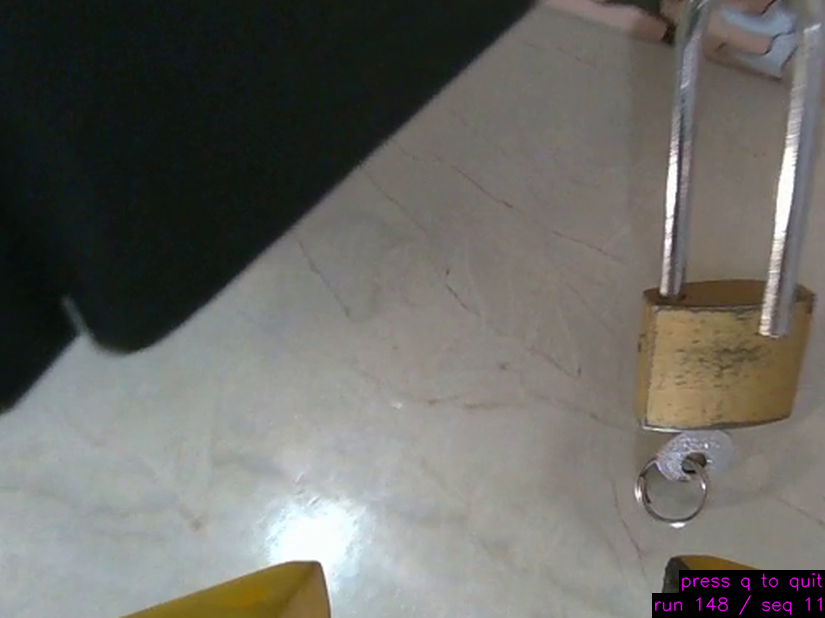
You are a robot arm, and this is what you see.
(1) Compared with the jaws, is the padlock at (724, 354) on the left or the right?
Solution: right
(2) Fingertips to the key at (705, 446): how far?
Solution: 6.4 cm
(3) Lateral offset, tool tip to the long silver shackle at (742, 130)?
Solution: 5.1 cm to the right
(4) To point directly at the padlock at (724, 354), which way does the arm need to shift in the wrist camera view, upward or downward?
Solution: up
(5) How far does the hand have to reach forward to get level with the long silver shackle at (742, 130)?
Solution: 7.2 cm
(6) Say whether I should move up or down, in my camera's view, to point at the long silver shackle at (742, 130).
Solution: up
